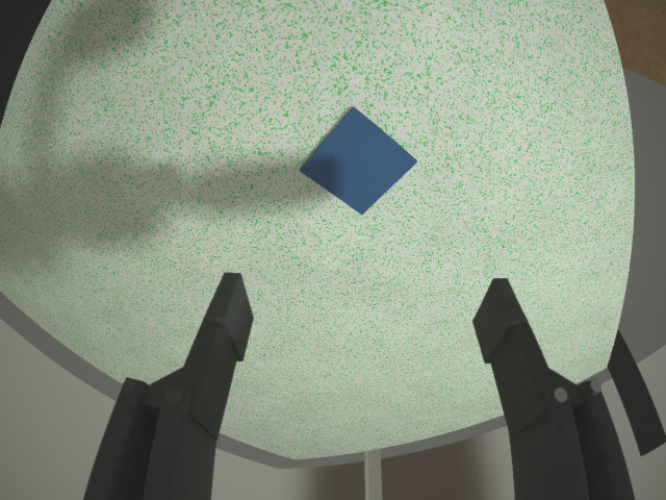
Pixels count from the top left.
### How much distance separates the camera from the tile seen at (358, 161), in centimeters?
20 centimeters.

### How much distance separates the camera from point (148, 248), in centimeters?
25 centimeters.

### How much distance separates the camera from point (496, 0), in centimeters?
13 centimeters.

